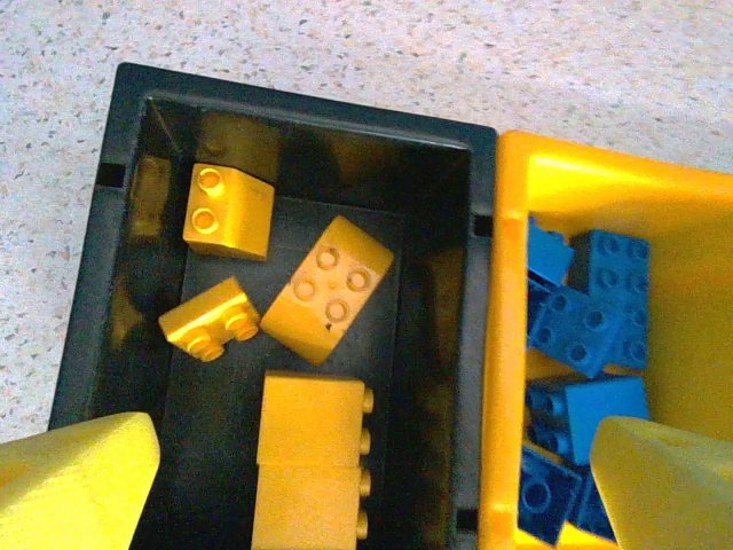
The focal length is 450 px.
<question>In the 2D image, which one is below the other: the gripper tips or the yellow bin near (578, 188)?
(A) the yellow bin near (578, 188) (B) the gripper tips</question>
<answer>B</answer>
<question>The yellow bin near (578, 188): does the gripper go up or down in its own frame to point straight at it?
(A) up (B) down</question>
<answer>A</answer>
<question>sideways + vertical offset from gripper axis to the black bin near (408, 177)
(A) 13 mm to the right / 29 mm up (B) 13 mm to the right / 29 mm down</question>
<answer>A</answer>
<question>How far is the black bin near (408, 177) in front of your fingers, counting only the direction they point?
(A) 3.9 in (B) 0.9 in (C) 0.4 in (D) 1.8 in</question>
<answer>A</answer>
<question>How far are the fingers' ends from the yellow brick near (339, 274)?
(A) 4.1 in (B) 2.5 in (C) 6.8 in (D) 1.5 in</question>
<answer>A</answer>
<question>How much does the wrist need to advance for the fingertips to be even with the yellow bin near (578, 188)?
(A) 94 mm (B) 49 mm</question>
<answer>A</answer>
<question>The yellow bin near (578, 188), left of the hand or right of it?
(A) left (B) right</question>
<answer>B</answer>
